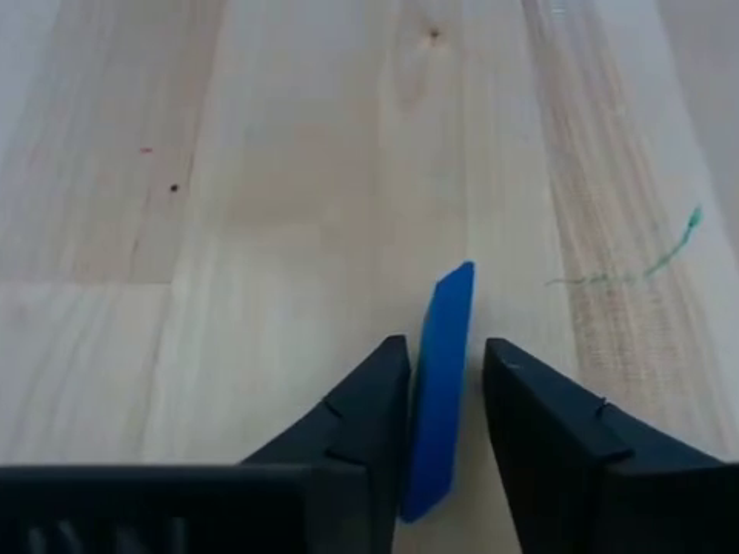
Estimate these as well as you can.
please estimate depth for the tabletop located at (205, 185)
(in millimetres) Just the number. 113
Which one is deeper in the image, pixel (136, 125) or pixel (465, 471)? pixel (136, 125)
Which has the larger distance to the camera, pixel (202, 273) or the blue eraser located at (438, 387)? pixel (202, 273)
Need the farther of pixel (13, 437) and pixel (371, 93) from the camera. pixel (371, 93)
Distance, the tabletop located at (205, 185) to the blue eraser located at (438, 387) (millimetres)? Just the number. 68
50 millimeters — is pixel (434, 325) closer than that to the camera? Write 1 for yes and 0 for no. 0
